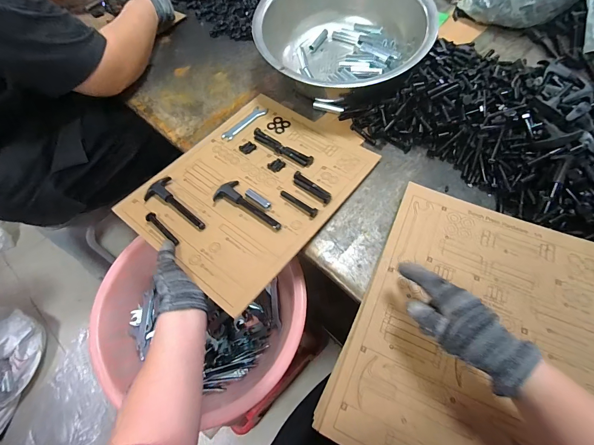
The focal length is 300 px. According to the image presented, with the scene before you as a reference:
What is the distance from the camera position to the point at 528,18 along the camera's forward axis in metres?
0.71

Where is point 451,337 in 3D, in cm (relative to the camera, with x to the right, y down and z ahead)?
(15.4, 11.4, 29.6)

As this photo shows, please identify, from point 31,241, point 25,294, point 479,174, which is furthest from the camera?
point 31,241

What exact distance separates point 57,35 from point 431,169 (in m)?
0.71

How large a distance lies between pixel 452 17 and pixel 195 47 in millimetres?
670

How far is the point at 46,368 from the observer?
1086mm

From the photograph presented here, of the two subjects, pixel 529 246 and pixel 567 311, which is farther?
pixel 529 246

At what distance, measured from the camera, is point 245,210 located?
0.50m

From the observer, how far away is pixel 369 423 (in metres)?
0.33

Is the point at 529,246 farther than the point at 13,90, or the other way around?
the point at 13,90

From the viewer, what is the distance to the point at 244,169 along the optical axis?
1.811ft

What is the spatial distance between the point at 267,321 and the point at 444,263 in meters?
0.36

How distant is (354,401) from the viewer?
0.34 meters

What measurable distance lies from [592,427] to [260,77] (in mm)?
747

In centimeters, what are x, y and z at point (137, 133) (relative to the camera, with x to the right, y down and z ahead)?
(-39.5, -22.2, 74.3)

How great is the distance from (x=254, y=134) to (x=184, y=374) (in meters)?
0.43

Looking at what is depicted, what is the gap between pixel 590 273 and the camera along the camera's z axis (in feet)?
1.35

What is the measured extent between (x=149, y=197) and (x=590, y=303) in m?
0.67

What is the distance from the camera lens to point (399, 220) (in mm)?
467

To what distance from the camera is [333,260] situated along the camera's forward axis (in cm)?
46.7

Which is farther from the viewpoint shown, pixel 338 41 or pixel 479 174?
pixel 338 41

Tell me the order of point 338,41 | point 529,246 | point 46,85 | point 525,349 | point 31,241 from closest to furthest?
point 525,349
point 529,246
point 46,85
point 338,41
point 31,241

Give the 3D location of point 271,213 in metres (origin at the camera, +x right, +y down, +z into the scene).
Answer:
(-0.042, -0.014, 0.498)
